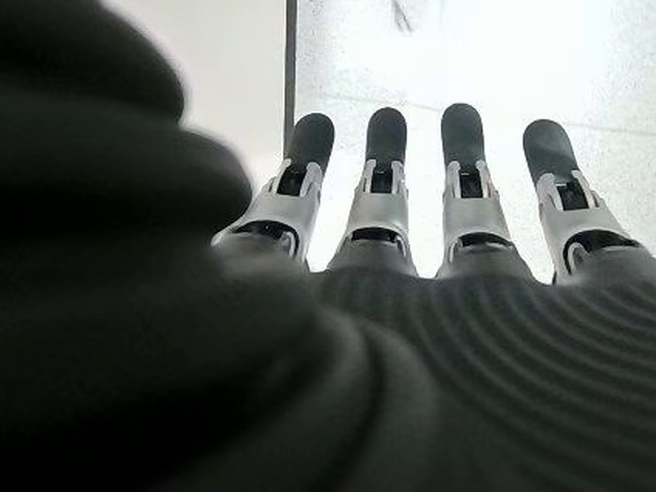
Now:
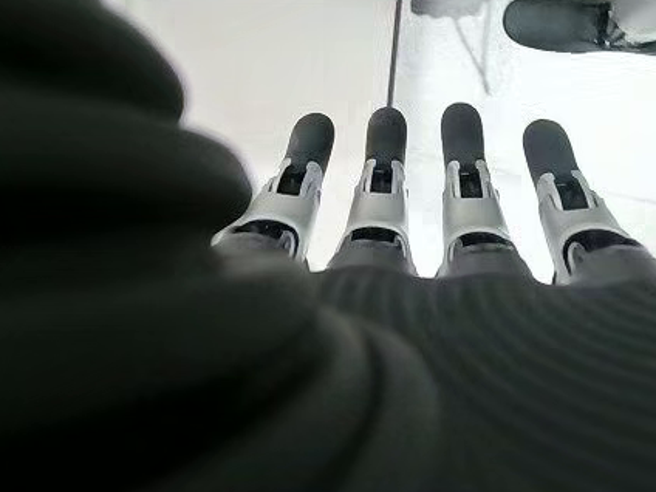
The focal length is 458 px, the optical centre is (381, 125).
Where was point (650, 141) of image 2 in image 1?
[545, 65]
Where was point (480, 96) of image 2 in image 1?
[387, 30]
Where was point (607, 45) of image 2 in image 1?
out of view
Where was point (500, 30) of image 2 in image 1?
out of view
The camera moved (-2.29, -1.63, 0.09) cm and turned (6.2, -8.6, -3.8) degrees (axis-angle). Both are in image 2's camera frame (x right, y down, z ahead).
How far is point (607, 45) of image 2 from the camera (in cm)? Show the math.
In image 1: out of view, so can't triangulate
Depth by eye ≈ 44.9 cm
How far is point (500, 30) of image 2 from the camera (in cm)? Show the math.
In image 1: out of view, so can't triangulate
Depth by eye ≈ 52.9 cm
